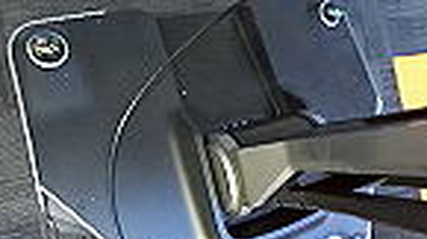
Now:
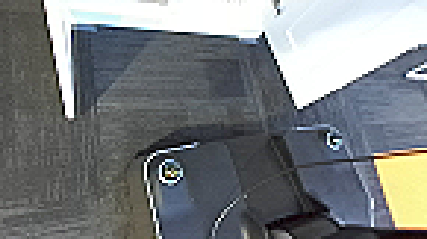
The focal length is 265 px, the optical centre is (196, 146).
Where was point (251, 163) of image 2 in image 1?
[200, 47]
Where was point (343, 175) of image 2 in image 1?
[339, 63]
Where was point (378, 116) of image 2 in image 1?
[407, 7]
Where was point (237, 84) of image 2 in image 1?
out of view
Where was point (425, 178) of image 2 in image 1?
out of view
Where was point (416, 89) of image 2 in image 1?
out of view
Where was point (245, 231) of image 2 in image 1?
[174, 139]
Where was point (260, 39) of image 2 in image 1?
out of view
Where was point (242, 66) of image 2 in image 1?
out of view
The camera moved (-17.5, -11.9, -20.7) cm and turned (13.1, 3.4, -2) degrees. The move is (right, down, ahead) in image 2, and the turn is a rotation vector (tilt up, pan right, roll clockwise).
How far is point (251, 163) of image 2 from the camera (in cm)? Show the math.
Match in image 1: (200, 47)
Lens distortion: small
With the camera's turn undone = (200, 47) rotated by (-13.1, -3.4, 2) degrees = (187, 112)
Disparity in x = 187 - 251 = -64 px
Pixels from centre = 187 - 196 = -9 px
Depth = (focal length * move right - pixels from centre * move ahead) / disparity = (265 * (-17.5) - (-9) * (-20.7)) / (-64) = (-4637.5 - 186.3) / (-64) = -4823.8 / (-64) = 75.4 cm
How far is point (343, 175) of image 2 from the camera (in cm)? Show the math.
Match in image 1: (339, 63)
Lens distortion: small
With the camera's turn undone = (339, 63) rotated by (-13.1, -3.4, 2) degrees = (316, 132)
Disparity in y = 132 - 175 = -43 px
Pixels from centre = 132 - 146 = -14 px
Depth = (focal length * move down - pixels from centre * move ahead) / disparity = (265 * (-11.9) - (-14) * (-20.7)) / (-43) = (-3153.5 - 289.8) / (-43) = -3443.3 / (-43) = 80.1 cm
